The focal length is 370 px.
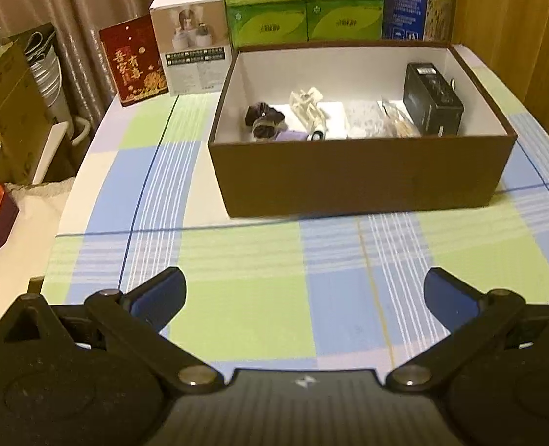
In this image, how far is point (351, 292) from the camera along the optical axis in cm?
37.5

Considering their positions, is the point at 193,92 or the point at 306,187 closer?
the point at 306,187

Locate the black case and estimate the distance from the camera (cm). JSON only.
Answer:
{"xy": [433, 98], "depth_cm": 44.2}

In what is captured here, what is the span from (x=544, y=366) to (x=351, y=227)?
38.1 centimetres

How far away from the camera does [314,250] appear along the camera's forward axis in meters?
0.41

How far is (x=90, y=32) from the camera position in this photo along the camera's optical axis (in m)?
1.31

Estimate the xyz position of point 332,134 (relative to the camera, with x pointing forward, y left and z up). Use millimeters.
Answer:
(533, -87, 132)

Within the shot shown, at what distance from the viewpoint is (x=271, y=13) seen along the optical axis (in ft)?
1.74

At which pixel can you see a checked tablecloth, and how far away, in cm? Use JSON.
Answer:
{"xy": [264, 312], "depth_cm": 37.2}

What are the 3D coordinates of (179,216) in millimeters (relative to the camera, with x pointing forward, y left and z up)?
(466, 123, 7)

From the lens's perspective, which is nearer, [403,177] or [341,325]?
[341,325]

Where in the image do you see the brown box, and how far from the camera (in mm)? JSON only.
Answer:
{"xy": [362, 174], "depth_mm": 382}

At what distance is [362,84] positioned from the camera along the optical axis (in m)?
0.55

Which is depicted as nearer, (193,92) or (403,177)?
(403,177)

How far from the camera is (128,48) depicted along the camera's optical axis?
553 millimetres

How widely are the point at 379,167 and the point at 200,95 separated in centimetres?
41.1

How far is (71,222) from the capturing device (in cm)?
47.2

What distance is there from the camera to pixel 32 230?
2.761 ft

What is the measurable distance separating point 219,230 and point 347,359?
0.712 feet

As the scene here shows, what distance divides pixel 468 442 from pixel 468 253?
393mm
